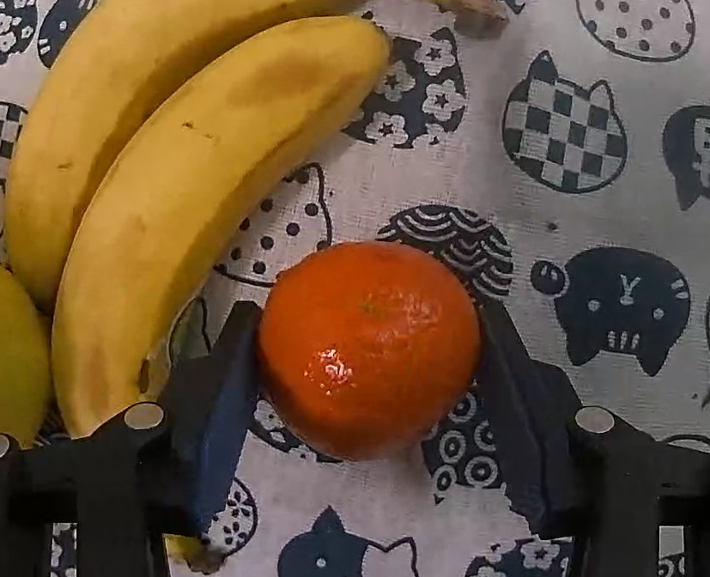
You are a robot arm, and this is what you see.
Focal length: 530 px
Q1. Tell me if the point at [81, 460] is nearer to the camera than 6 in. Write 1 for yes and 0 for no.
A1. 1

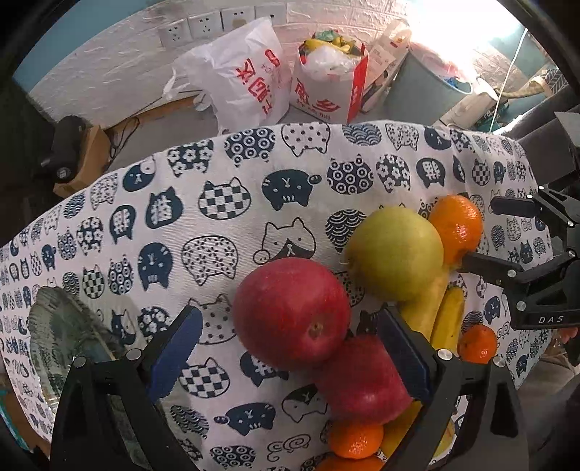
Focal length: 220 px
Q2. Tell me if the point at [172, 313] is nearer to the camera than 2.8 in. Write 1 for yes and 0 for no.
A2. 0

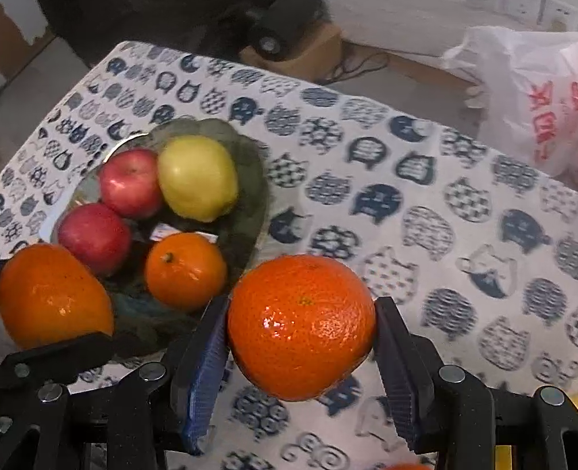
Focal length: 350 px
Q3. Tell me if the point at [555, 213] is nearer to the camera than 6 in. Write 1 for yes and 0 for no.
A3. 0

